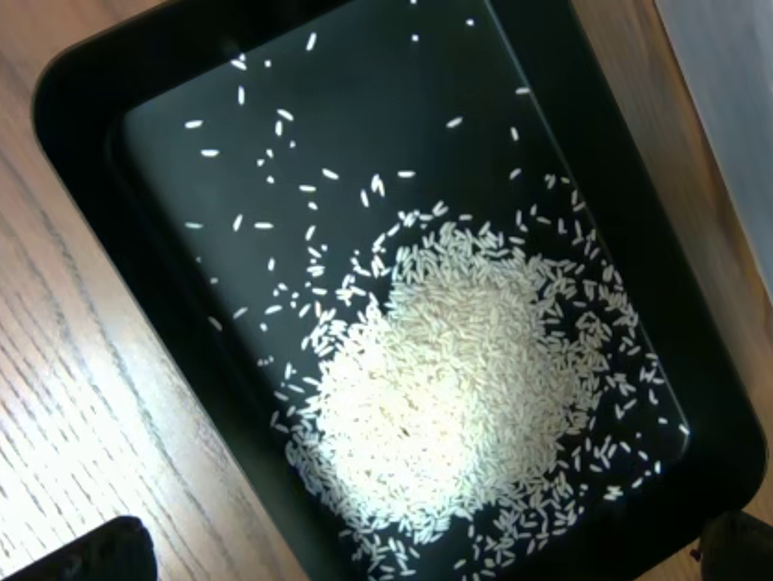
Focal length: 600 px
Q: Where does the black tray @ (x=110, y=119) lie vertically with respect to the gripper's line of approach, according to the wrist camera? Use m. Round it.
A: up by 0.05
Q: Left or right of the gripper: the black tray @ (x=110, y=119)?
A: left
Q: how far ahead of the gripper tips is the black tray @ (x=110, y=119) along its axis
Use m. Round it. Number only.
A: 0.16
